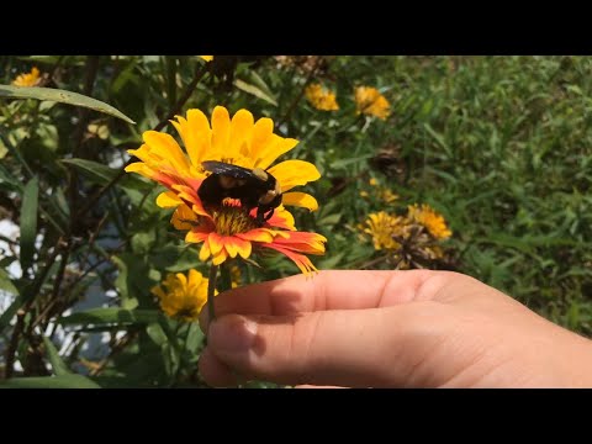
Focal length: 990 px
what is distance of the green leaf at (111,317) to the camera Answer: approximately 399 mm
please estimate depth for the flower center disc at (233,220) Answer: approximately 313 mm
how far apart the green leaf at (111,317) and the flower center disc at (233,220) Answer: approximately 109 mm
